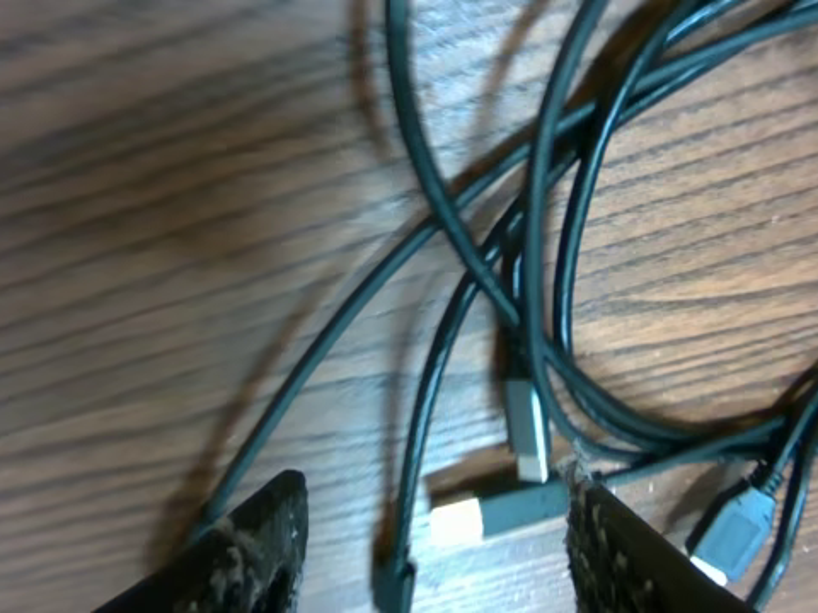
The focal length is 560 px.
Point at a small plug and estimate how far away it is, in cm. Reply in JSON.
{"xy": [730, 533], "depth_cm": 17.1}
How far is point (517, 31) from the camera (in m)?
0.12
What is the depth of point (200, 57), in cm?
10.9
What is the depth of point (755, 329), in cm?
16.1
